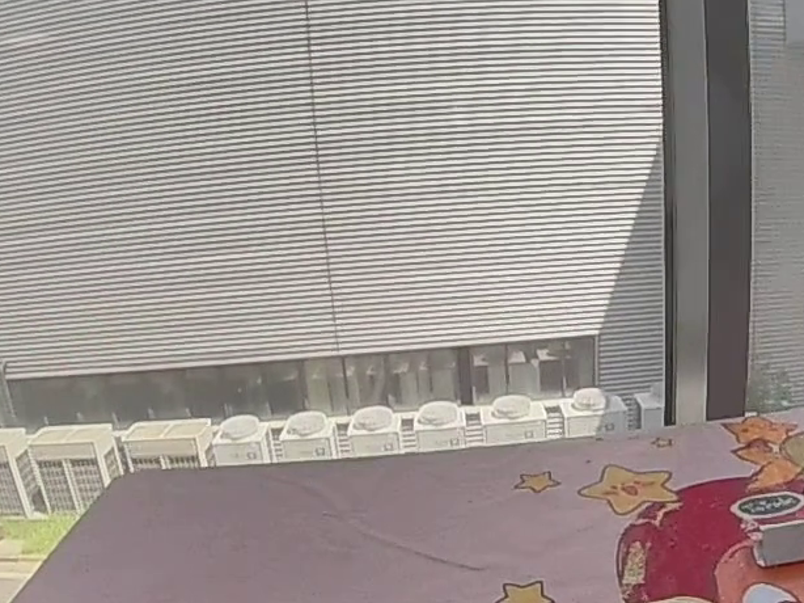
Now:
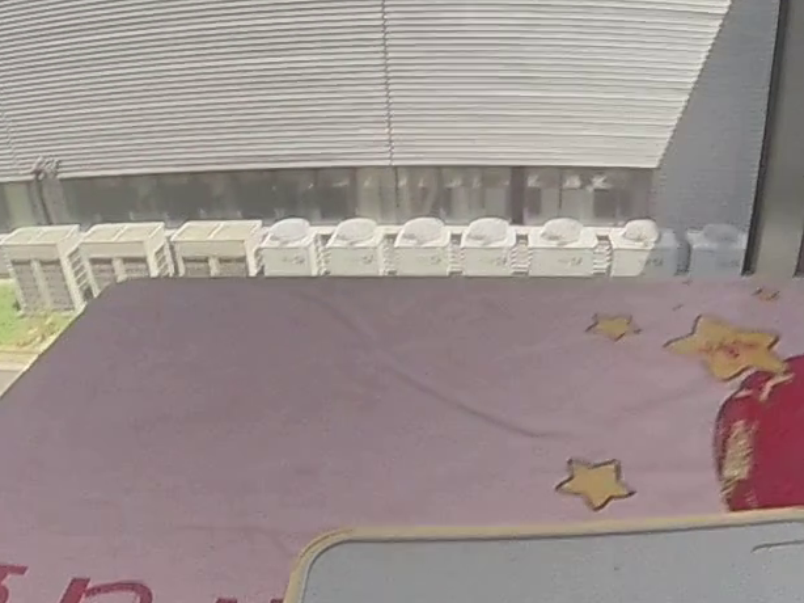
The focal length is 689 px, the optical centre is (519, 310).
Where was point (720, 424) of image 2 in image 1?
[622, 545]
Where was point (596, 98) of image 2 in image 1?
[514, 283]
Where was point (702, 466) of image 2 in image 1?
[607, 577]
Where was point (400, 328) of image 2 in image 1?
[362, 493]
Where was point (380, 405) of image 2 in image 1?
[352, 553]
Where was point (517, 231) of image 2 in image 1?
[468, 411]
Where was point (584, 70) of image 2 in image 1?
[502, 259]
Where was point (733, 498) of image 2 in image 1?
[631, 596]
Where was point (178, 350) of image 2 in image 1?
[180, 521]
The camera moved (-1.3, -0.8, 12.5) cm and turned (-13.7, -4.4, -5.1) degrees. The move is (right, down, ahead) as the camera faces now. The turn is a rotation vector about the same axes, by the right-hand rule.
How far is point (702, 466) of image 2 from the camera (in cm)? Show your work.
Same point in image 1: (607, 577)
Lens distortion: too large to triangulate
Depth by eye ≈ 35.7 cm
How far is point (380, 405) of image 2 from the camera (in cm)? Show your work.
Same point in image 1: (352, 553)
Lens distortion: too large to triangulate
Depth by eye ≈ 40.2 cm
